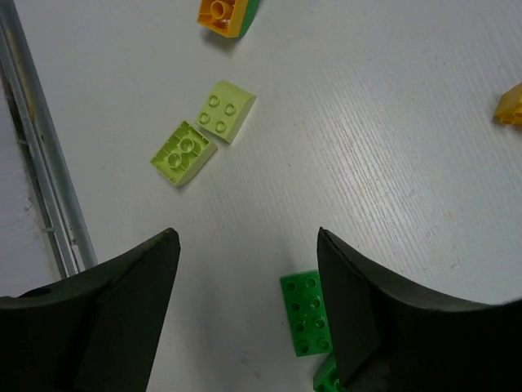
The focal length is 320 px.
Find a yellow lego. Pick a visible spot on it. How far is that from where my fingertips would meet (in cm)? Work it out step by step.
Where the fingertips would meet: at (247, 236), depth ≈ 14.9 cm
Yellow lego: at (508, 113), depth ≈ 23.3 cm
Forward = object depth - fingertip depth = 23.3 - 14.9 = 8.4 cm
Right of the fingertips ≈ 18.9 cm
Down from the fingertips ≈ -8.1 cm
Total distance = √(forward² + right² + down²) = √(8.4² + 18.9² + (-8.1)²) = 22.2 cm
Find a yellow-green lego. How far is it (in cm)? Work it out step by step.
Position in the image: (188, 150)
Edges: (165, 176), (200, 134)
Apparent span = √((200 - 165)² + (176 - 134)²) = 55 px
Real span ≈ 4.7 cm
Distance = focal length · real span / apparent span = 320 · 4.7 / 55 = 27.3 cm
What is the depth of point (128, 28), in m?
0.30
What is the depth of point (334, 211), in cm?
26.3
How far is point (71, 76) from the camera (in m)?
0.31
